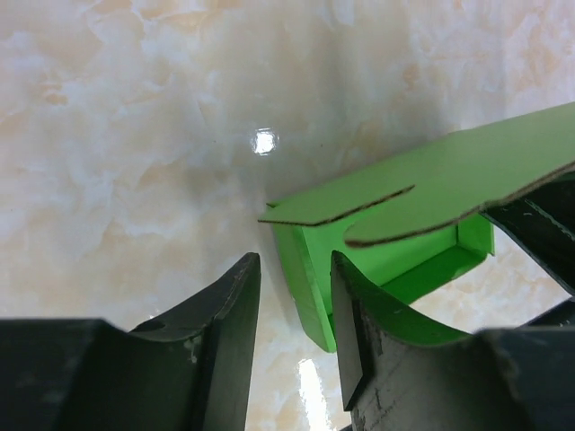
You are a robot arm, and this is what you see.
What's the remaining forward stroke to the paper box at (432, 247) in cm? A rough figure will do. around 5 centimeters
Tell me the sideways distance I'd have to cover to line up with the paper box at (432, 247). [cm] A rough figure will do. 9 centimeters to the right
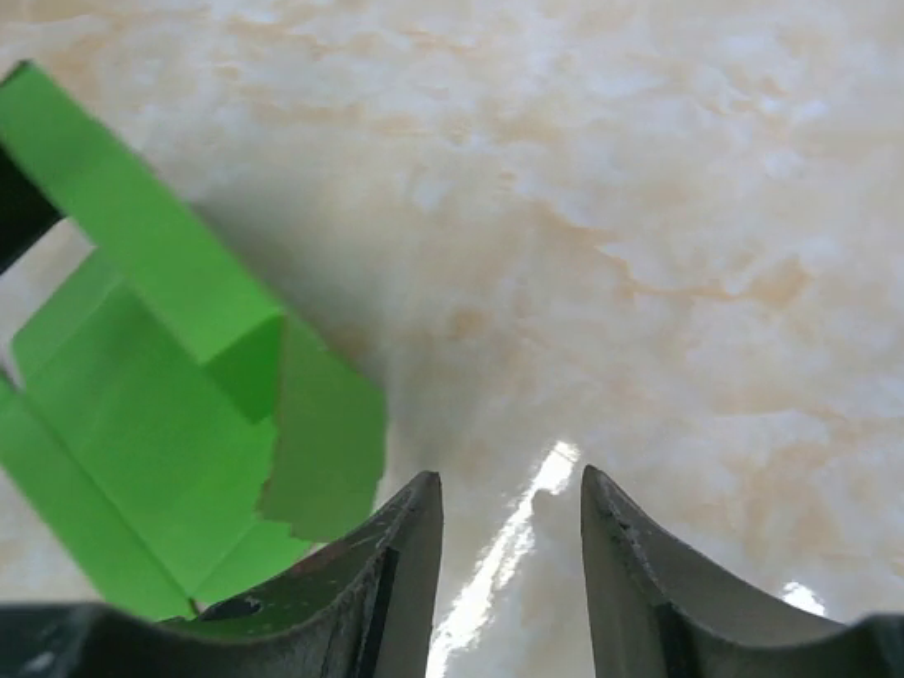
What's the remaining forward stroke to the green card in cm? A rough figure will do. around 8 centimeters
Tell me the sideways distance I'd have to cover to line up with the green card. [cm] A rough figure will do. 13 centimeters to the left
